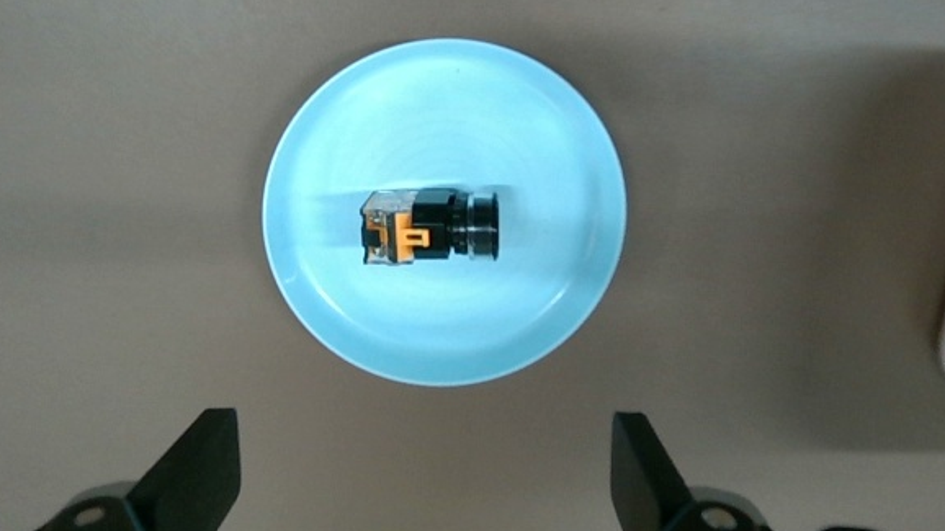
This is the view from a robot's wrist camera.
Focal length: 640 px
To get the tool pointing straight at the blue plate seen at x=329, y=134, which way do I go and by how much? Use a full sentence. For the TCP to aim directly at the blue plate seen at x=329, y=134, the required in-plane correction is 59 millimetres to the left and 84 millimetres up.
Estimate how much forward motion is left before the fingertips come level with the blue plate seen at x=329, y=134. Use a full sentence. Along the tool axis, the blue plate seen at x=329, y=134 sits beyond the tool tip by 166 millimetres.
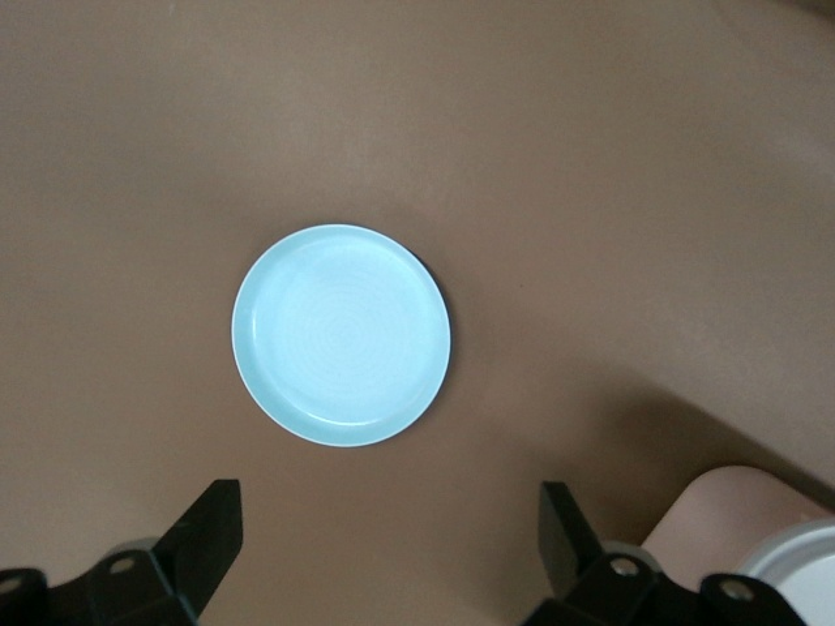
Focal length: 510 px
To get the tool pointing straight at the empty blue plate seen at x=342, y=334, which way do I go and by how much? Use a full sentence. For the TCP to aim directly at the empty blue plate seen at x=342, y=334, the required in-plane correction is 58 millimetres to the left and 25 millimetres up.
Estimate how much forward motion is left before the fingertips come level with the empty blue plate seen at x=342, y=334. Use a full sentence. Along the tool axis, the empty blue plate seen at x=342, y=334 sits beyond the tool tip by 272 millimetres.
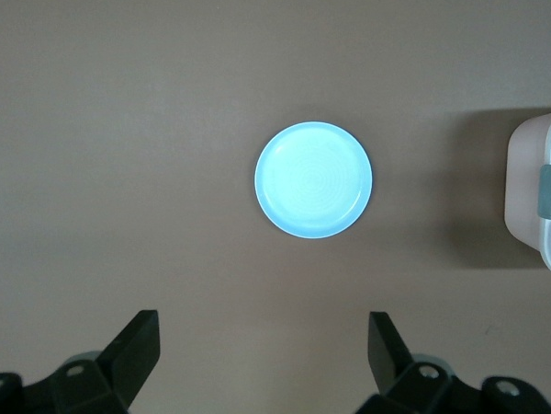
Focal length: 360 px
To get the tool pointing straight at the empty blue plate seen at x=313, y=179, which way do I go and by how much? Use a full sentence. For the TCP to aim directly at the empty blue plate seen at x=313, y=179, the required in-plane correction is 55 millimetres to the right and 53 millimetres up.
Estimate how much forward motion is left before the fingertips come level with the empty blue plate seen at x=313, y=179. Use a full sentence. Along the tool axis, the empty blue plate seen at x=313, y=179 sits beyond the tool tip by 424 millimetres.
